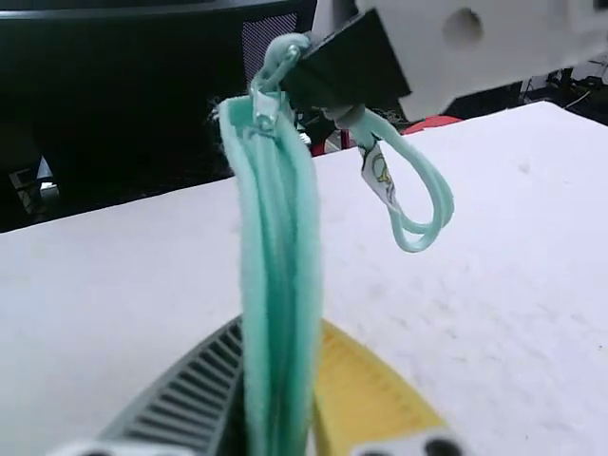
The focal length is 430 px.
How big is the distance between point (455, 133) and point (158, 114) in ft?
1.478

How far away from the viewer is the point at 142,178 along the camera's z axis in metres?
0.769

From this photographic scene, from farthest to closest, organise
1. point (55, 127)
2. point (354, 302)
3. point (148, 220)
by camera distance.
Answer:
point (55, 127)
point (148, 220)
point (354, 302)

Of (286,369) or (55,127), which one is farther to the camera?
(55,127)

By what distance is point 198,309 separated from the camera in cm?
37.5

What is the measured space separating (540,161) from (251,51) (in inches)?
17.03

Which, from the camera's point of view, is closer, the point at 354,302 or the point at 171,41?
the point at 354,302

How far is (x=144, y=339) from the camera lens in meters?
0.351

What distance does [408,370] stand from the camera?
31.7cm

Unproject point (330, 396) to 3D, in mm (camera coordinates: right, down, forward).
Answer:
(6, 40, 101)

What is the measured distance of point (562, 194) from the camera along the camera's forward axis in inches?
19.52

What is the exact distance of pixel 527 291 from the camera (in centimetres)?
37.7

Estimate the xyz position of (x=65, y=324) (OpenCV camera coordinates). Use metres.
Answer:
(-0.203, 0.082, 0.367)

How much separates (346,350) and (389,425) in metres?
0.031

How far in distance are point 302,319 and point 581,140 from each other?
64.6 centimetres

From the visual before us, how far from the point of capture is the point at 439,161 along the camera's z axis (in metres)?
0.566

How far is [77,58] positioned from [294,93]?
523 millimetres

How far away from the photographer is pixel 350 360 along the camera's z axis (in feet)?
0.378

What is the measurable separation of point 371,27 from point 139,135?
64.9cm

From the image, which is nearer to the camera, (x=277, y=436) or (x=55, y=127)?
(x=277, y=436)

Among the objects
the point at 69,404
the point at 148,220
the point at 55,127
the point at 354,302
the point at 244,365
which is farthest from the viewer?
the point at 55,127

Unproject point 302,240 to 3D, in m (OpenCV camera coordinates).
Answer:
(0.000, 0.003, 0.114)

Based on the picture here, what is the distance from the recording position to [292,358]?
109mm
